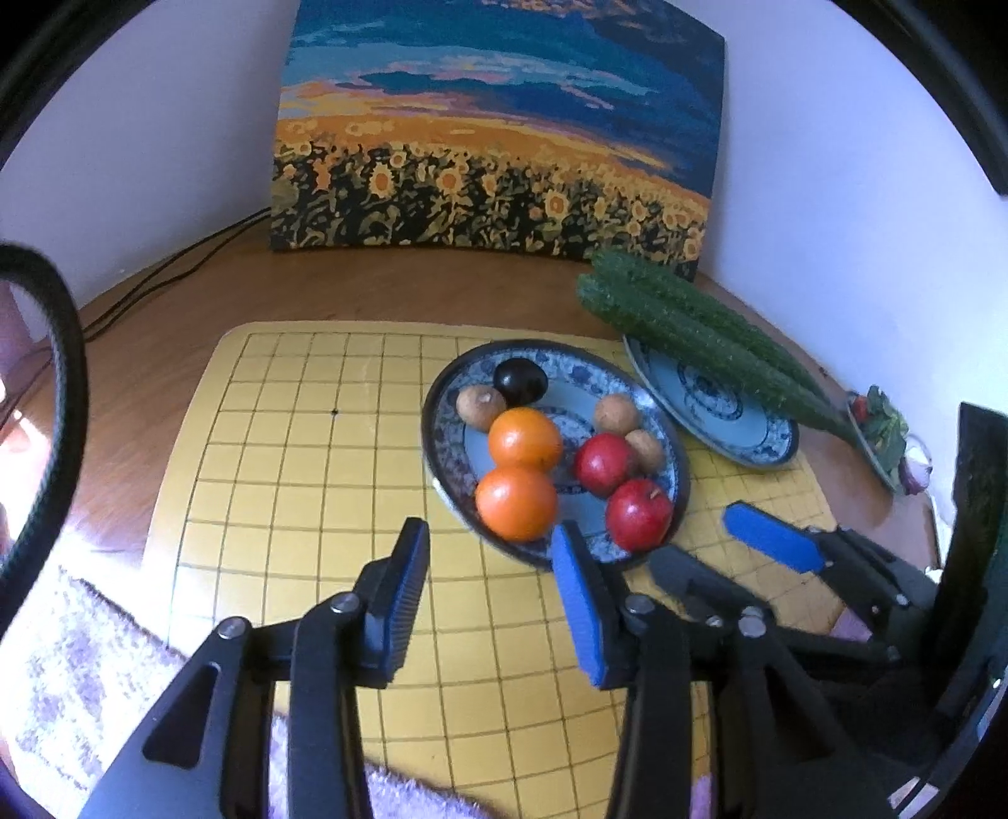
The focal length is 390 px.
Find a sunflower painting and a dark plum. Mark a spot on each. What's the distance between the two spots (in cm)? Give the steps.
Sunflower painting: pixel (498, 139), depth ≈ 28.8 cm
Dark plum: pixel (520, 382), depth ≈ 20.0 cm
Gap across the image ≈ 24.8 cm
Depth gap = 28.8 − 20.0 = 8.8 cm
Straight-line distance = √(gap across the image² + depth gap²) = √(24.8² + 8.8²) = 26.3 cm
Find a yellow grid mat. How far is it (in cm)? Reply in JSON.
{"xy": [303, 441], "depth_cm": 18.0}
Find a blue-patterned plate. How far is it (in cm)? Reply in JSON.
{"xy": [445, 435], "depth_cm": 18.9}
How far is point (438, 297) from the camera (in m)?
0.29
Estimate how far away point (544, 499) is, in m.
0.15
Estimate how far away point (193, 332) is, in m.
0.22
